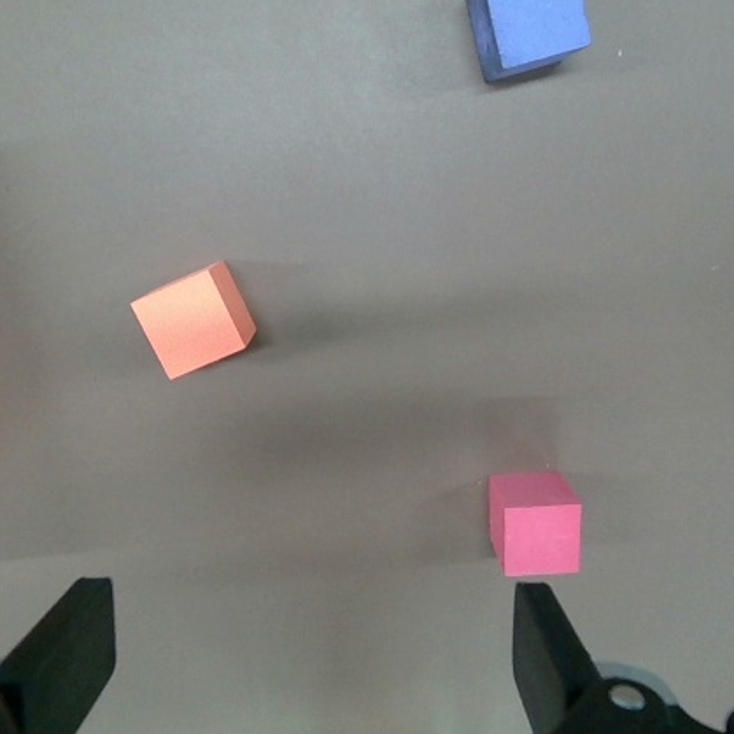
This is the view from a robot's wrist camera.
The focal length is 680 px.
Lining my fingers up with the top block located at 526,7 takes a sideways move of 114 mm to the right.
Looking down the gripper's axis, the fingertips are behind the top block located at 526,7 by 279 mm.
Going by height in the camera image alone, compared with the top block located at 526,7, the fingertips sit lower.
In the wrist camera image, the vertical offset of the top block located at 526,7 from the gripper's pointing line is 246 mm up.
